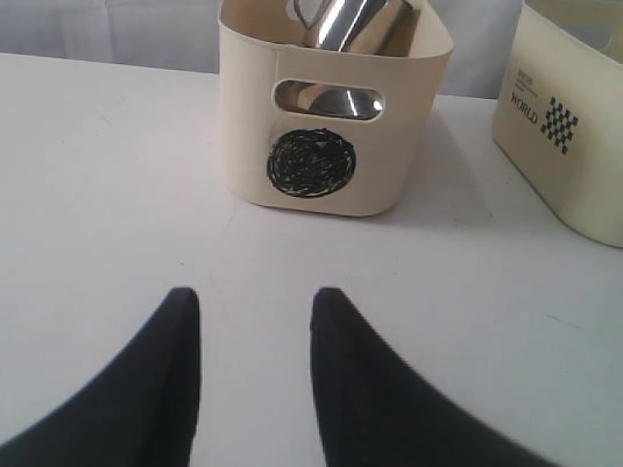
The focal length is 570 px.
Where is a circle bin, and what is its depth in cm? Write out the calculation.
Position in the image: (292, 160)
Opposite edges: (221, 81), (431, 105)
Span in pixels = sqrt((431 - 221)**2 + (105 - 81)**2) = 211 px
Actual span ~ 15.7 cm
Depth = focal length * actual span / span in pixels = 570 * 15.7 / 211 = 42.4 cm
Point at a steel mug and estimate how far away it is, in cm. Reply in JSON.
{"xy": [358, 18], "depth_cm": 52.9}
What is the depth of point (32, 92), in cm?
63.7
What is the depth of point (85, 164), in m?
0.513
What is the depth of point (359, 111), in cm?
42.6
